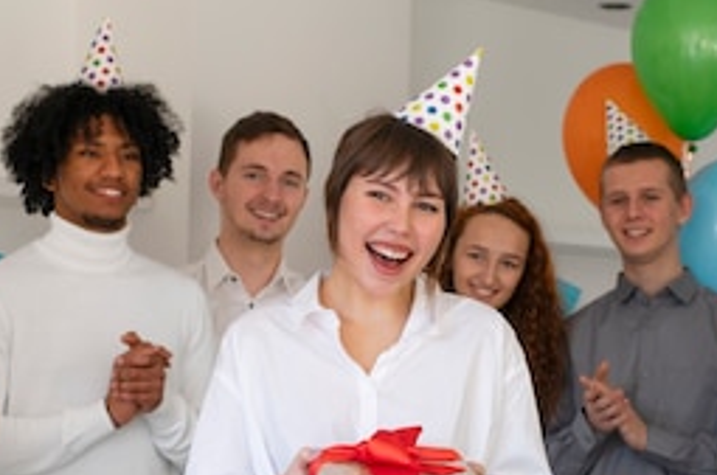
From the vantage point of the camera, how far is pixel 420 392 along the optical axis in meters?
2.58

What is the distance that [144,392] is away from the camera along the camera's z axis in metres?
3.25

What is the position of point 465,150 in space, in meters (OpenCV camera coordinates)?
(0.30, -0.24, 5.63)

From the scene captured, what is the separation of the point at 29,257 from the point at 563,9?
294cm

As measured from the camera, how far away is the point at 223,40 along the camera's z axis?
4672mm

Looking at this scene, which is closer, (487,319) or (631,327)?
(487,319)

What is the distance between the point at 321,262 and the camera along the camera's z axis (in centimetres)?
493

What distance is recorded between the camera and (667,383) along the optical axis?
12.2 feet

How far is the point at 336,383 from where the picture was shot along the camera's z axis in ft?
8.42

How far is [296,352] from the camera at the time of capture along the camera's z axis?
2.57 metres

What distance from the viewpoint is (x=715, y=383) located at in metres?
3.73

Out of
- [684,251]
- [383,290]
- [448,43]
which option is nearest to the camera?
[383,290]

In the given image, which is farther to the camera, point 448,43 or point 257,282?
point 448,43

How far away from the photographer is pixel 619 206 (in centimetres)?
381

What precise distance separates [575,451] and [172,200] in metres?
1.31

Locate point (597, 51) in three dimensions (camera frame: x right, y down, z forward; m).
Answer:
(0.74, -0.57, 6.31)

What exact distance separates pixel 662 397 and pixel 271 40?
1.51 meters

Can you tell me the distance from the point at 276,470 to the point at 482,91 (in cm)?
351

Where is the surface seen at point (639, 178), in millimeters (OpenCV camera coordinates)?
(522, -109, 3781)

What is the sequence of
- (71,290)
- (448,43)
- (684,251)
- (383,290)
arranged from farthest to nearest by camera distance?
(448,43) > (684,251) > (71,290) > (383,290)

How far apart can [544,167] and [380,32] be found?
1.19 meters

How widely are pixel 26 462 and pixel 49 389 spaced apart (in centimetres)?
15

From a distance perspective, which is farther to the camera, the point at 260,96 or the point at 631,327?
the point at 260,96
